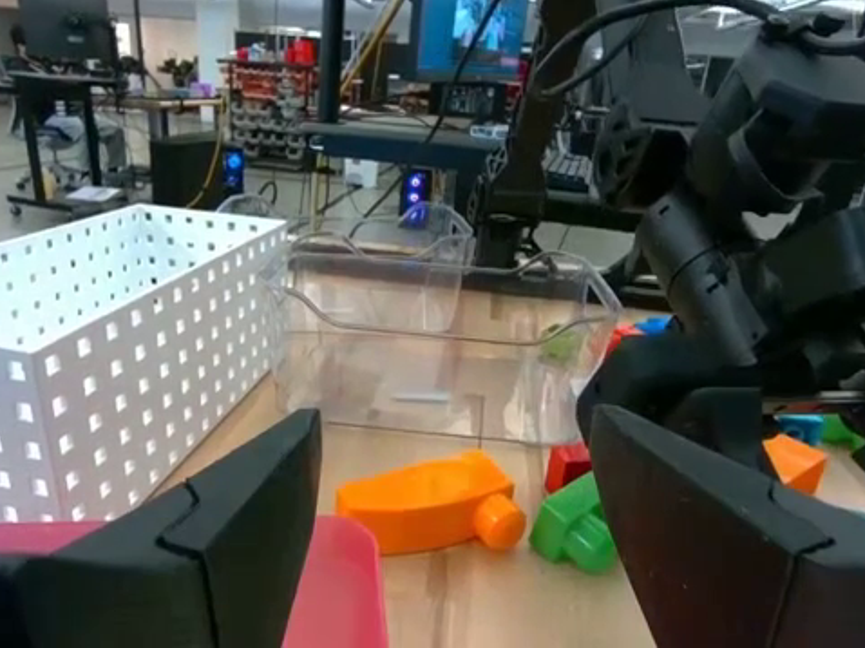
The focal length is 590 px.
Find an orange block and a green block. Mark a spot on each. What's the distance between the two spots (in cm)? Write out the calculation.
Orange block: pixel (433, 504), depth ≈ 31.5 cm
Green block: pixel (570, 536), depth ≈ 31.1 cm
Gap in the image plane ≈ 7.5 cm
Depth gap = 31.5 - 31.1 = 0.4 cm
Distance = √(gap in the image plane² + depth gap²) = √(7.5² + 0.4²) = 7.5 cm
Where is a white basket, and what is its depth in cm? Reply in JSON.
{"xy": [44, 359], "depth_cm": 25.1}
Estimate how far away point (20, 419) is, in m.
0.260
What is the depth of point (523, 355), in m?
0.403
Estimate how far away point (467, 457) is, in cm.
34.9
